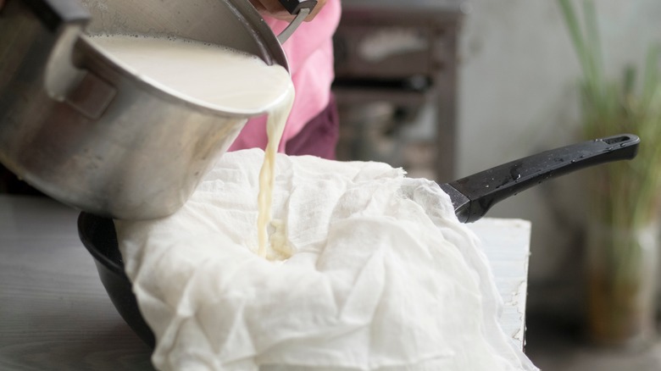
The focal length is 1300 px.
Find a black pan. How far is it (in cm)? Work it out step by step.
Pixel: (459, 194)
Edges: (99, 274), (637, 147)
Size in pixels = √((637 − 99)² + (274 − 147)²) = 553 px
True size ≈ 45.0 cm
Depth = focal length × true size / size in pixels = 1300 × 45.0 / 553 = 105.8 cm
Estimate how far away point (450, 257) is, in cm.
95.2
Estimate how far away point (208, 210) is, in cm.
102.4
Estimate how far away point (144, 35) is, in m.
1.088
